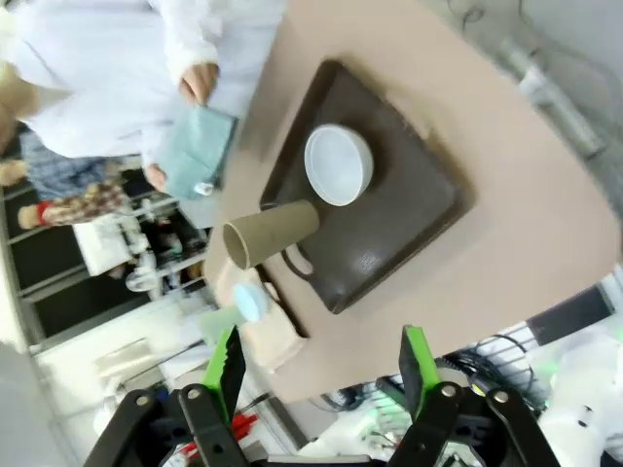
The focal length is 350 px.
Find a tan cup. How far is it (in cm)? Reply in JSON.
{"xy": [254, 237], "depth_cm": 54.6}
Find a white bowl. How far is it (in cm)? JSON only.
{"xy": [338, 156], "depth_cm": 52.1}
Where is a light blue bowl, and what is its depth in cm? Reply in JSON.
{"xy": [251, 297], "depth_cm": 88.6}
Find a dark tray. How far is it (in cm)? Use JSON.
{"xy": [412, 201], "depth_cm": 47.1}
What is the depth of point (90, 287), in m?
4.05
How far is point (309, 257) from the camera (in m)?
0.71
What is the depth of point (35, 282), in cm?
369.6
